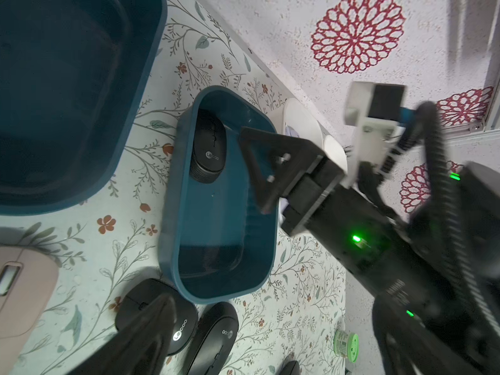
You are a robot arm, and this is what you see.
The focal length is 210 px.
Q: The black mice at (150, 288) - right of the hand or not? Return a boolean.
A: False
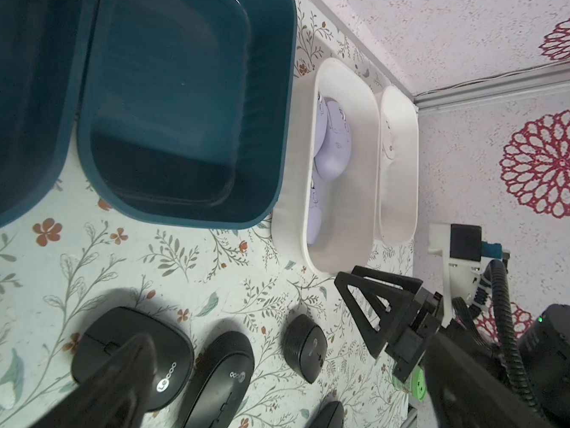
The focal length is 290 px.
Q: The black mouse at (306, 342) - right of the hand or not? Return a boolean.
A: True
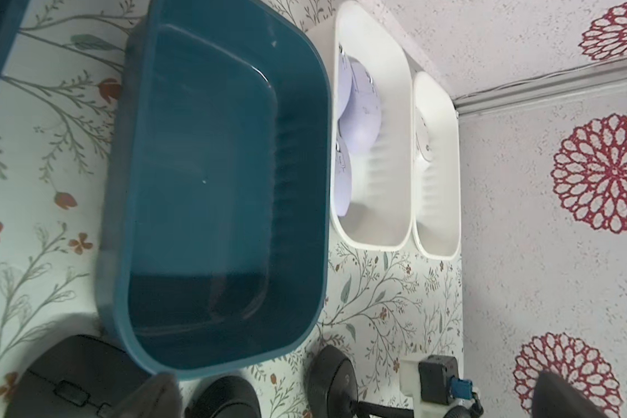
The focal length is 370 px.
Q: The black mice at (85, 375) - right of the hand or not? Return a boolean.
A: False
